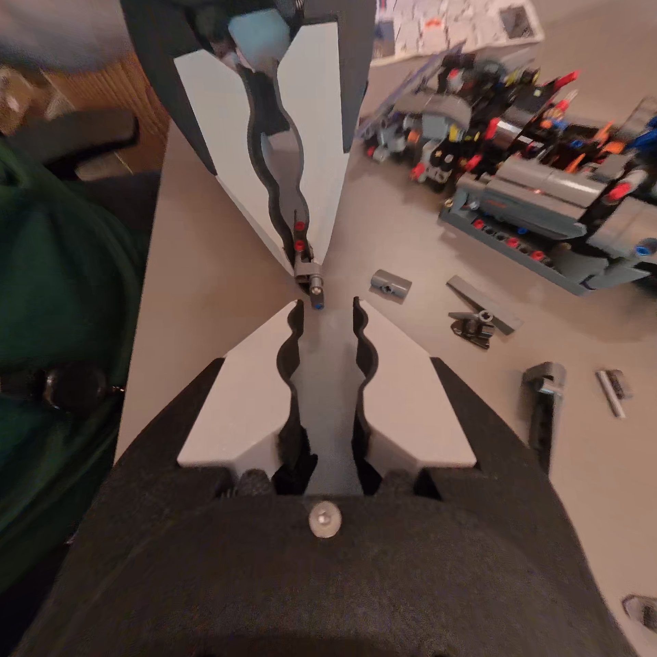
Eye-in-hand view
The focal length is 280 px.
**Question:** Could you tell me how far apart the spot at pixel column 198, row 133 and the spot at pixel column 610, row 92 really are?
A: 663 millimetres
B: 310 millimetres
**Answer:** B

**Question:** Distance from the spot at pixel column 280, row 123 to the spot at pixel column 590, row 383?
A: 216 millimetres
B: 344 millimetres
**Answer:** A

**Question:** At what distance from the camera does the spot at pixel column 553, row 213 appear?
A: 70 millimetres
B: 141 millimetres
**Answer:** B

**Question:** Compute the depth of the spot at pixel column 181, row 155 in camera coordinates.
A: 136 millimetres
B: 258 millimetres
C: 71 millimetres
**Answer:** B

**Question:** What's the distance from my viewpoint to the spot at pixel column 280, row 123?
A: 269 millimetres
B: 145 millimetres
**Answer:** B

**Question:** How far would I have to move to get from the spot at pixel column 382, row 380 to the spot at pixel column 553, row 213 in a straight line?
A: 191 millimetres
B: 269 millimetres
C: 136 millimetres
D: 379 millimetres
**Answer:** C

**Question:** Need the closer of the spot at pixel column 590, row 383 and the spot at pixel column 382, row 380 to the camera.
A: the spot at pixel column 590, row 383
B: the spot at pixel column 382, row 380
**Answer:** B

